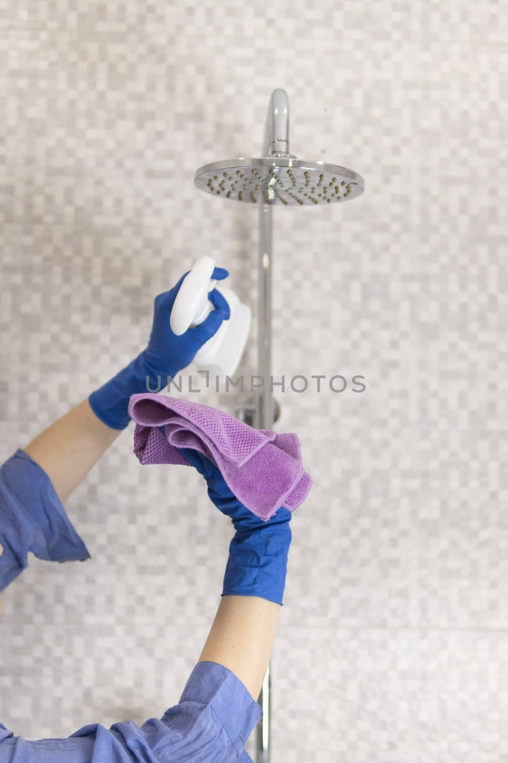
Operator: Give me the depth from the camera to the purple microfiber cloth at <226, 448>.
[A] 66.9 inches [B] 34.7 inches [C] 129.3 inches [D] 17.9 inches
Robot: [B]
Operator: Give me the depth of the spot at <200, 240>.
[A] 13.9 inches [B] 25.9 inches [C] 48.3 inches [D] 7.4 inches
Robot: [C]
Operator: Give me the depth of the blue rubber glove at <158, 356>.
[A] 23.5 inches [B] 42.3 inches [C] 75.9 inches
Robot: [B]
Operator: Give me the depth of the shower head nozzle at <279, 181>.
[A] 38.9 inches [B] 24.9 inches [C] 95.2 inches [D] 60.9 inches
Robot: [A]
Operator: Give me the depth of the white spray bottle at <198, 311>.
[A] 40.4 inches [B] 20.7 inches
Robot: [A]
